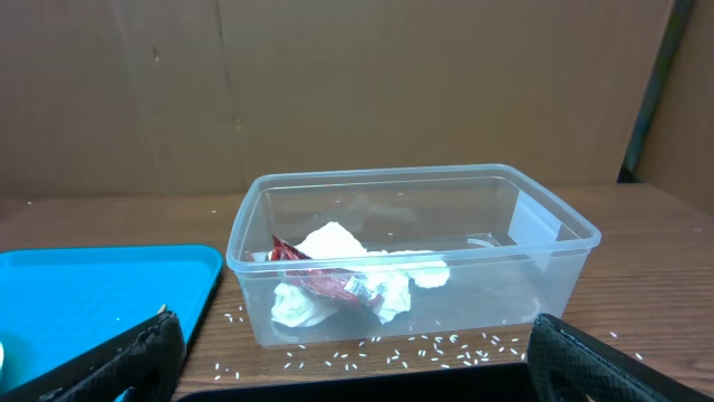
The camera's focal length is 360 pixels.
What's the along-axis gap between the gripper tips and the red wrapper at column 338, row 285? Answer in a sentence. I'd say 168mm.
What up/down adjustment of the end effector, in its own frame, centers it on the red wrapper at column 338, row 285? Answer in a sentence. It's 115mm down.
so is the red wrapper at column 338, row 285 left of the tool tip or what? yes
